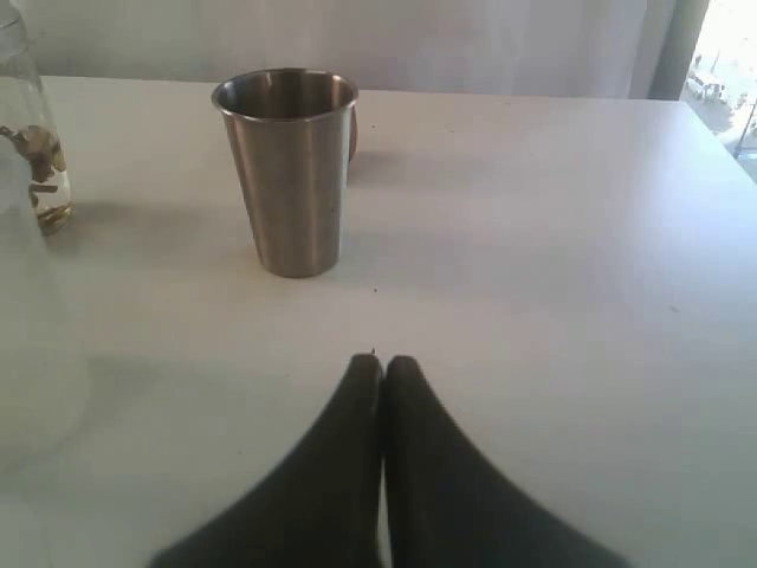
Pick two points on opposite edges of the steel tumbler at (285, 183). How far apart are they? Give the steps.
Real size: about 14.0 cm
Edges: (285, 69), (285, 277)
Apparent size = 277 - 69 = 208 px
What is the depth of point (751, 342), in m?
0.354
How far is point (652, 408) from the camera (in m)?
0.312
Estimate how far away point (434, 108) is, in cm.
67.9
